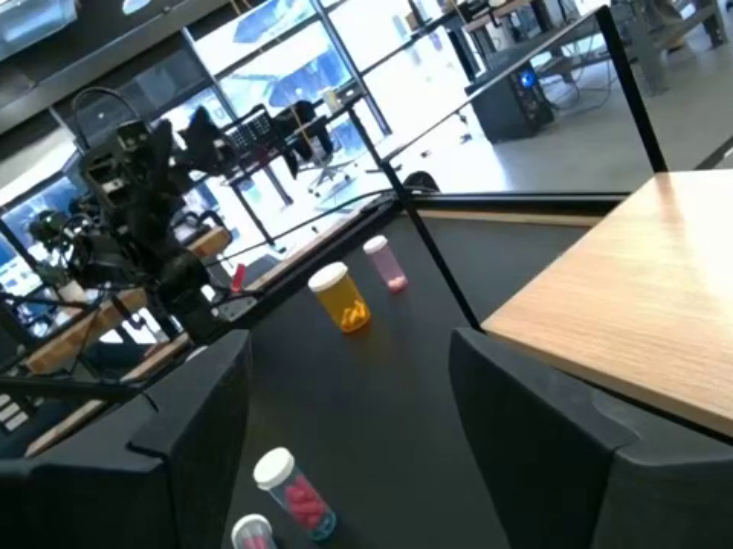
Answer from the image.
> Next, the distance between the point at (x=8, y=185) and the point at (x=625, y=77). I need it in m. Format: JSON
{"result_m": 3.985}
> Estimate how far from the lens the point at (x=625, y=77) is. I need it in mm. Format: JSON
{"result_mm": 376}
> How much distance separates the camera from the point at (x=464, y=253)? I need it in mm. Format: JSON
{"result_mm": 562}
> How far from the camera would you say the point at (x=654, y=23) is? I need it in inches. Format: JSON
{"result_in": 121.0}
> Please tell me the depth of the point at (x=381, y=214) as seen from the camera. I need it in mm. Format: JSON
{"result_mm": 818}
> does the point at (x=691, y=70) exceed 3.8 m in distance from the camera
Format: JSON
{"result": false}
